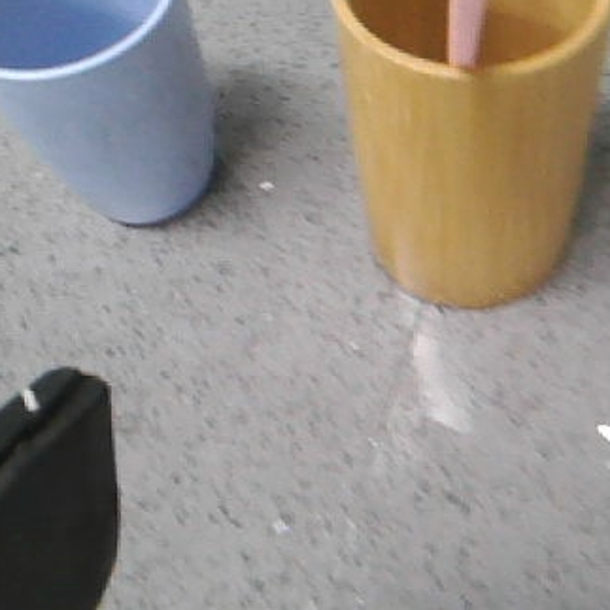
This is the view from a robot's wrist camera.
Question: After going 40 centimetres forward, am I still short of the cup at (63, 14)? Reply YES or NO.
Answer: NO

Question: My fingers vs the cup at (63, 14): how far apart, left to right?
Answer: 12.3 centimetres left

